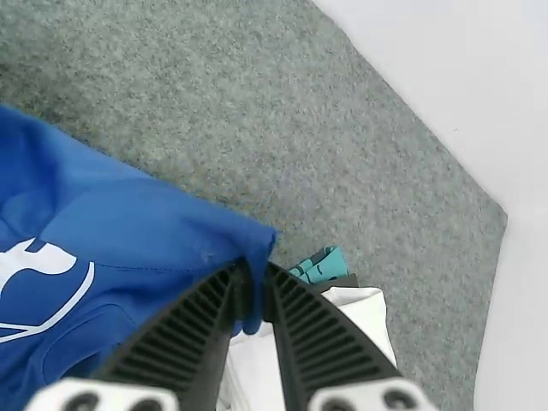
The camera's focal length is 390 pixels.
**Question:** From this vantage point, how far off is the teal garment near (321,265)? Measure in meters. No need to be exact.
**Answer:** 0.38

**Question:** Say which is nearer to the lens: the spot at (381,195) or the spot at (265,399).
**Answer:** spot at (265,399)

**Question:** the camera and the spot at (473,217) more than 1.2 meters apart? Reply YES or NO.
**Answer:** NO

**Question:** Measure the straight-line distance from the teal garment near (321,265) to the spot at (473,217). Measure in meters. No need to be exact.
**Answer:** 0.30

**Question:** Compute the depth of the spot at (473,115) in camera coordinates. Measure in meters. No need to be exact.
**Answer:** 0.48

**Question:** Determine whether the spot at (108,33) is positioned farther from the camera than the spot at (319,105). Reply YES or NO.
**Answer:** NO

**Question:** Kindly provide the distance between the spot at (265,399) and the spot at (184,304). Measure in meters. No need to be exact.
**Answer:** 0.20

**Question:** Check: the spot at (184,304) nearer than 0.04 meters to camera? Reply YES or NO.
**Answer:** NO

